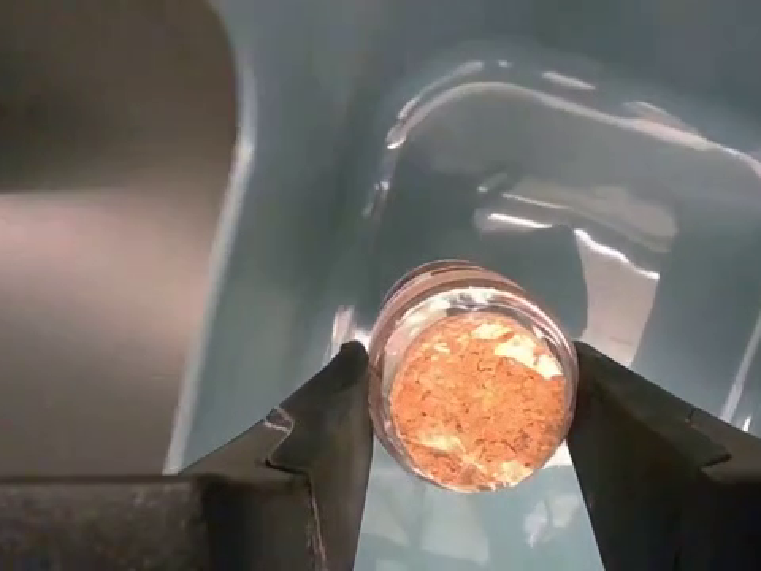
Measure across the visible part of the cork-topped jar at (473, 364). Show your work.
Physical size ≈ 4.5 cm
Edge pixels: (473, 265), (473, 490)
Size in pixels = 490 - 265 = 225 px
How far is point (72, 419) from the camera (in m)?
0.184
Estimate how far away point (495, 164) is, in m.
0.167
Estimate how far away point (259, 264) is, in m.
0.175
